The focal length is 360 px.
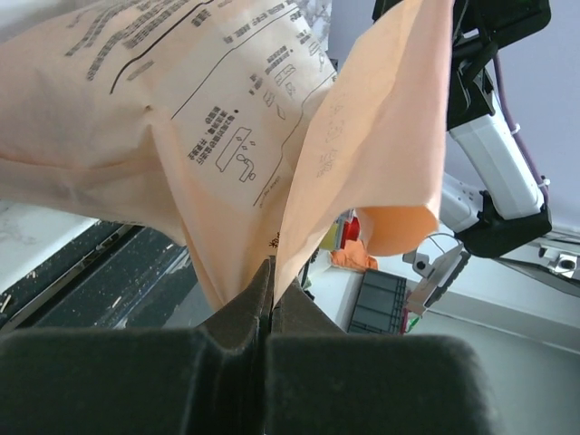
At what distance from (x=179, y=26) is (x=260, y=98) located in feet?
0.155

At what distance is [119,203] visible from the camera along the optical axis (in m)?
0.152

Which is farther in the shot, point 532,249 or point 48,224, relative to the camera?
point 532,249

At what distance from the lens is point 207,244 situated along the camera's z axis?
0.141 m

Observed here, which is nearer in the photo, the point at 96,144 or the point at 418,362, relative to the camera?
the point at 418,362

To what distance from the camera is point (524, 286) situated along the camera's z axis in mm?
2241

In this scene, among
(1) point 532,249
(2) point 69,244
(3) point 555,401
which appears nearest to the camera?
(2) point 69,244

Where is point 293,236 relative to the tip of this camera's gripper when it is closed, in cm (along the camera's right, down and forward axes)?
(0.7, -1.4, -3.7)

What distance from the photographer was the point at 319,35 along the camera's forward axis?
24.87 inches

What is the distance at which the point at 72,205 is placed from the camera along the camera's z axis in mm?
156

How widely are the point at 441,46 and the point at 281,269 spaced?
78 mm

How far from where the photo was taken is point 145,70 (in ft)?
0.468

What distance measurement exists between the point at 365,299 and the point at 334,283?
2.612 ft

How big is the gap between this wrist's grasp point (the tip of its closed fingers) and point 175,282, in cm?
26.0

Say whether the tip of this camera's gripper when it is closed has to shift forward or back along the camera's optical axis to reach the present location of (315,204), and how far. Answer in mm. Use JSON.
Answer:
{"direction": "back", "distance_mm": 40}

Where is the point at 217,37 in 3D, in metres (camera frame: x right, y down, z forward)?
(-0.036, -0.087, 0.166)

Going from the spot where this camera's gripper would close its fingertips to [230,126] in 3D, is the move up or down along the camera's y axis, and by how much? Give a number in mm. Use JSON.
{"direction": "up", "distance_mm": 61}

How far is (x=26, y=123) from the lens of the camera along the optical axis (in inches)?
5.44

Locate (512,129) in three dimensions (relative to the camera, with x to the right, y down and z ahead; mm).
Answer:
(278, -117, 443)

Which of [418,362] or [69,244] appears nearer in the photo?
[418,362]

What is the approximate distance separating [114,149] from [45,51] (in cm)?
4.8

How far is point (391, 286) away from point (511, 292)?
1.161 m

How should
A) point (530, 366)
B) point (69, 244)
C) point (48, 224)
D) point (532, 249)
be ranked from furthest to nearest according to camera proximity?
point (530, 366) → point (532, 249) → point (69, 244) → point (48, 224)

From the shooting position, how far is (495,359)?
216.7 cm

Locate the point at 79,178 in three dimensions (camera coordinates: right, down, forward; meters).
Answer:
(-0.088, -0.018, 0.145)

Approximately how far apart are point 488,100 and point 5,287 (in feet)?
1.546

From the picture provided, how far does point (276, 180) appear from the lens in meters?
0.164
